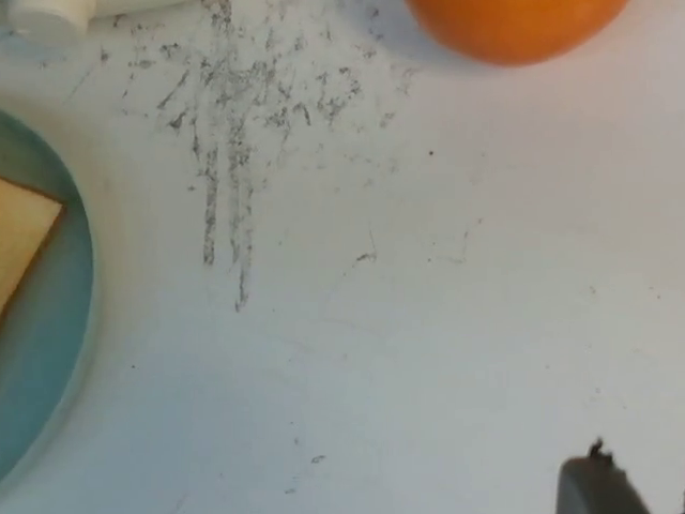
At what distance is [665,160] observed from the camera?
0.32 meters

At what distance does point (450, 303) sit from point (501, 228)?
0.03 meters

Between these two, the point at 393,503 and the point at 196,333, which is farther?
the point at 196,333

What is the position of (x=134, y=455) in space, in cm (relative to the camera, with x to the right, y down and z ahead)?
(-7.2, 6.9, 33.0)

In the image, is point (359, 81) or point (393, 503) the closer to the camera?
point (393, 503)

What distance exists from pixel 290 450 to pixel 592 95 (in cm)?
15.6

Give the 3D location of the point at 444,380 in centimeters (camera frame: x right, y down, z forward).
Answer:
(3.3, 4.0, 31.3)

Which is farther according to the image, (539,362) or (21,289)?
(21,289)

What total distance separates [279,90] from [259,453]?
139 millimetres

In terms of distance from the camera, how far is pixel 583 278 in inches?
12.38

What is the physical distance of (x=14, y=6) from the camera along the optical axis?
344 millimetres

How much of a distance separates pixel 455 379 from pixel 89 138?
179 mm

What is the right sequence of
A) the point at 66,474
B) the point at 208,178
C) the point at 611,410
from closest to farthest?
the point at 611,410
the point at 66,474
the point at 208,178

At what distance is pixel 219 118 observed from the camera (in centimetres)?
37.4

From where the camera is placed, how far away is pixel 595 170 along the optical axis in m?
0.33

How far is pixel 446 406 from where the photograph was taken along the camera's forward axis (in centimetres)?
31.0

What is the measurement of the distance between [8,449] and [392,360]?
141 mm

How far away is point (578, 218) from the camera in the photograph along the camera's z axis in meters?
0.32

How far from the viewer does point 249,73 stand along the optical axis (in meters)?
0.38

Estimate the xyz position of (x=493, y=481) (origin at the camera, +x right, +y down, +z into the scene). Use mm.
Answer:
(46, 68, 298)

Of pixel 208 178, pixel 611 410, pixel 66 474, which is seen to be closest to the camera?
pixel 611 410

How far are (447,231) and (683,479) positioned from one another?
0.11 m

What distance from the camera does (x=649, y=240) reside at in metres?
0.31
